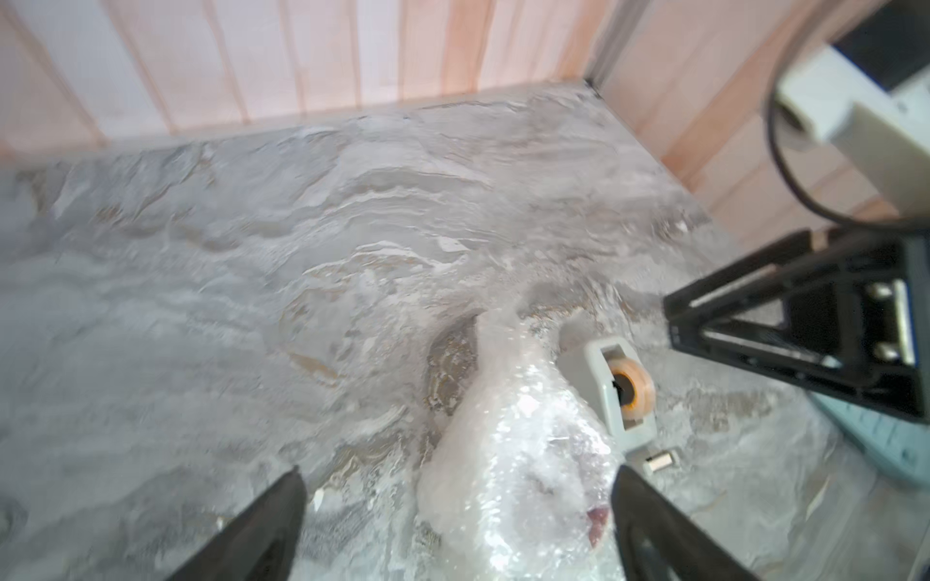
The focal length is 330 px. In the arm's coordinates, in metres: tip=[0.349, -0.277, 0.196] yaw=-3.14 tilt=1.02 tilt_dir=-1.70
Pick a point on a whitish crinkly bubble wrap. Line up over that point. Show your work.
Whitish crinkly bubble wrap: at (515, 485)
Going straight down, the gripper lands at: (408, 493)
Gap right in the picture: about 0.054 m
Gap up in the picture: about 0.002 m
Picture right, in the arm's axes = (cos(yaw), sin(yaw)) = (cos(-3.14), sin(-3.14)) = (-1.000, -0.002)
Picture up, in the arm's axes = (-sin(yaw), cos(yaw)) = (0.002, -1.000)
Move = gap right * picture right + gap up * picture up = 0.054 * (-1.000, -0.002) + 0.002 * (0.002, -1.000) = (-0.054, -0.002) m
New position = tip + move = (0.349, -0.277) + (-0.054, -0.002) = (0.295, -0.279) m
Distance to move = sqrt((-0.054)^2 + (-0.002)^2) = 0.054 m
Lined up to begin with (within 0.02 m)? 0.054 >= 0.02, so no
